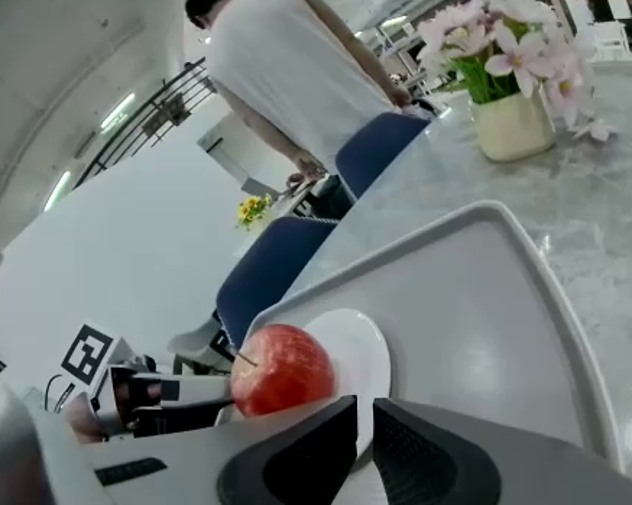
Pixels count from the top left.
Prompt: Let me check the distance from the surface at (223, 271) to the surface at (517, 285). Give it in mm. Format: JSON
Response: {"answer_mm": 2831}

Prompt: What is the distance between the camera and the surface at (436, 262) in mm? Format: JSON
Response: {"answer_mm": 176}

Prompt: How far away from the viewer does the surface at (223, 271) sit in mm? Format: JSON
Response: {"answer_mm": 2639}

Prompt: Could you estimate how far the surface at (517, 285) is from the camera in mm? Format: JSON
Response: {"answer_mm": 107}

Prompt: Straight-line distance, the surface at (534, 418) to the surface at (420, 122) in mm? Format: JSON
Response: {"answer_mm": 758}

